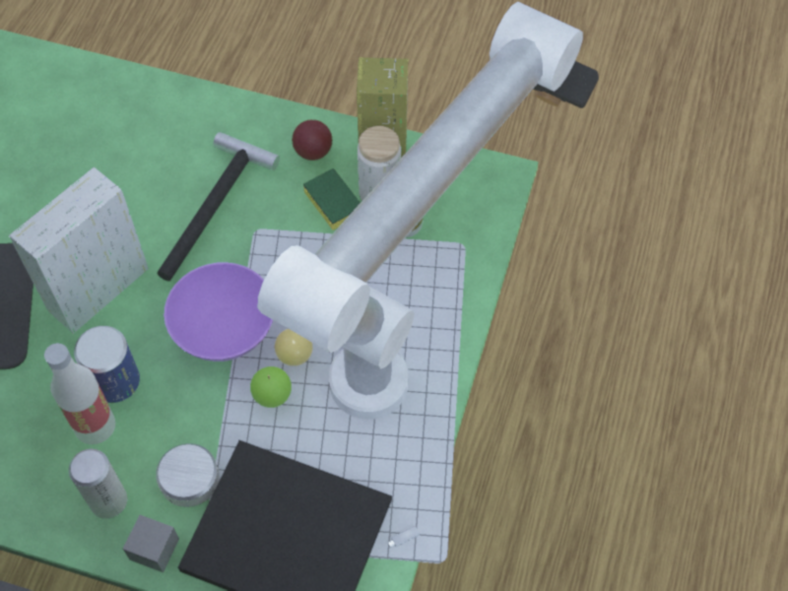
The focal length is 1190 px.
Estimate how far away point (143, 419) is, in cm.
174.2
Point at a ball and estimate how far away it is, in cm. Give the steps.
Location: (293, 348)
Endpoints: (276, 340), (308, 358)
Size in pixels = √((308 − 276)² + (358 − 340)²) = 37 px
Physical size ≈ 5.3 cm
Distance from the camera = focal length × physical size / size in pixels = 1190 × 5.3 / 37 = 170.5 cm
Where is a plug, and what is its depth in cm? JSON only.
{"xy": [404, 537], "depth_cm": 164.5}
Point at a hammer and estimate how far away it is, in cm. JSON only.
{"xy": [216, 197], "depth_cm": 190.5}
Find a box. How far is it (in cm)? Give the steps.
Location: (284, 527)
Endpoints: (207, 505), (365, 563)
Size in pixels = √((365 − 207)² + (563 − 505)²) = 168 px
Physical size ≈ 23.4 cm
Distance from the camera = focal length × physical size / size in pixels = 1190 × 23.4 / 168 = 165.8 cm
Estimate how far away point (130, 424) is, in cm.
173.8
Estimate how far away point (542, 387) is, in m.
2.72
